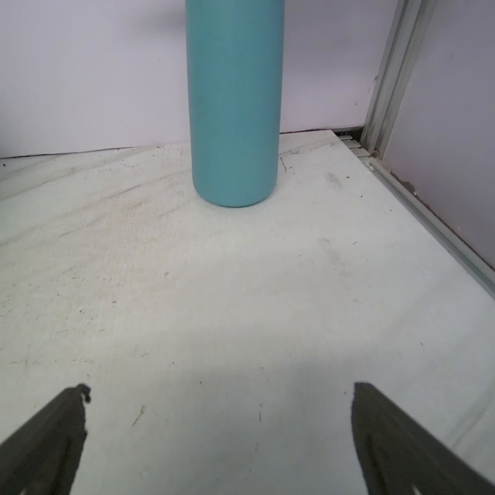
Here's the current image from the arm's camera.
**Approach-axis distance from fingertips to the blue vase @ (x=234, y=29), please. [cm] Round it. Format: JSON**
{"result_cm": 21}

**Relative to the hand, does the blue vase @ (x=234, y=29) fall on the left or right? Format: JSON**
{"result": "right"}

